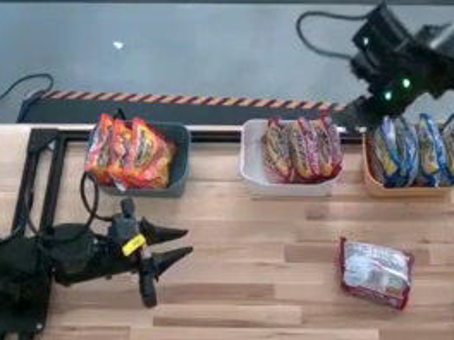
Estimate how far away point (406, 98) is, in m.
0.822
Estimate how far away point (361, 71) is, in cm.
85.0
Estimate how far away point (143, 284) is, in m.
0.837
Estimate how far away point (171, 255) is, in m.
0.886
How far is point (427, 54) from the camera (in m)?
0.710
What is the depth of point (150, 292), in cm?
83.1
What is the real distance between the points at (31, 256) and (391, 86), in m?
0.602
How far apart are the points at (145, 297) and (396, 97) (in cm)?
48.7
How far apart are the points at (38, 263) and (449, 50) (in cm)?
66.0
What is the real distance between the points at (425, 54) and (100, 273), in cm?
57.1
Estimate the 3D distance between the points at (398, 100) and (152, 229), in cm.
43.6
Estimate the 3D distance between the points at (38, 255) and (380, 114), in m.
0.584
